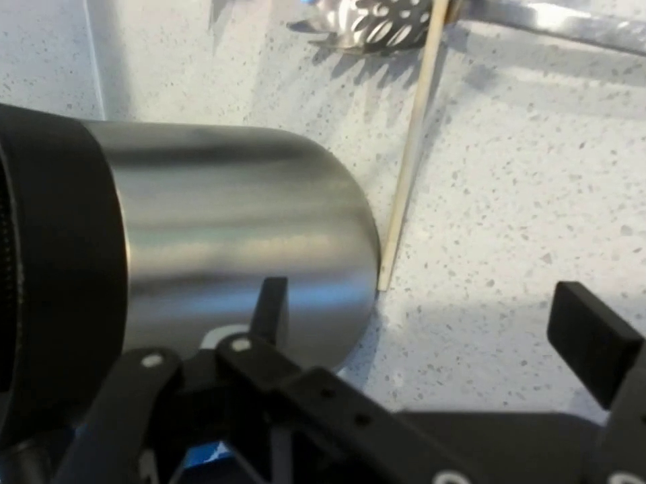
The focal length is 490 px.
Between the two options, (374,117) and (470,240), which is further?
(374,117)

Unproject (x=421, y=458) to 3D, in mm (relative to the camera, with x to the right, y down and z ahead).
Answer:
(15, 32, 73)

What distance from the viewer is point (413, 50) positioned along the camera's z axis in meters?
0.249

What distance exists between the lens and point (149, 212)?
0.183 meters

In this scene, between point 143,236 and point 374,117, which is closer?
point 143,236

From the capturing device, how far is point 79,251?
161mm

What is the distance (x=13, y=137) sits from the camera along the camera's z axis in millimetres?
163

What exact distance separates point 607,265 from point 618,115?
0.059 metres

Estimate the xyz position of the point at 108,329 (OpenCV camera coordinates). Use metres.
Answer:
(-0.074, 0.030, 0.170)

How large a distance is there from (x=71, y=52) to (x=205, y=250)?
42.1 cm

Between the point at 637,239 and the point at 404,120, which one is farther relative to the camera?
the point at 404,120

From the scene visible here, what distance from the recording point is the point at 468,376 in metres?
0.235

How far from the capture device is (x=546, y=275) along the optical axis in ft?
0.693

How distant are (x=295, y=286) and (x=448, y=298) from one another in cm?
7.6

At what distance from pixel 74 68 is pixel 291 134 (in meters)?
0.342

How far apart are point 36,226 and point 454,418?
13.3cm

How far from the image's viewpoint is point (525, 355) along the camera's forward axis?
0.217 metres

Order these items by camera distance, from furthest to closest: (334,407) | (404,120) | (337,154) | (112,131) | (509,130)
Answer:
(337,154) > (404,120) > (509,130) > (112,131) > (334,407)

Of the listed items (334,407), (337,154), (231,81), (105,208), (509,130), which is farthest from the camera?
(231,81)

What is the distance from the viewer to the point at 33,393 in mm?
160

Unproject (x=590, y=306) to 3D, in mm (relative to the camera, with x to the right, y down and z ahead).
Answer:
(75, 18, 137)

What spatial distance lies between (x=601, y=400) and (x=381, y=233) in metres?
0.150

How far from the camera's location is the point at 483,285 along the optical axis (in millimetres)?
230
